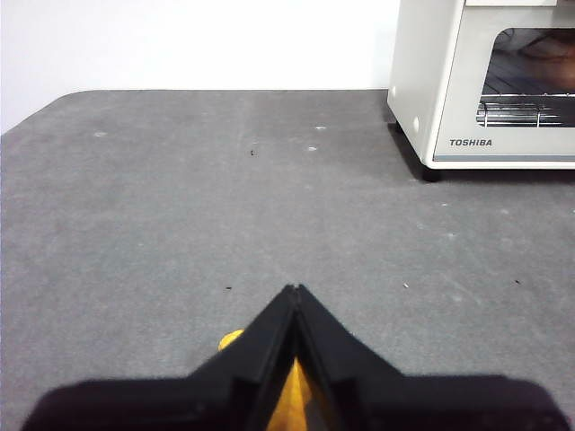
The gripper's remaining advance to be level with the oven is 28.0 cm.
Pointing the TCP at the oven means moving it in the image up.
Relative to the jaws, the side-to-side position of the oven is 16.8 cm to the right.
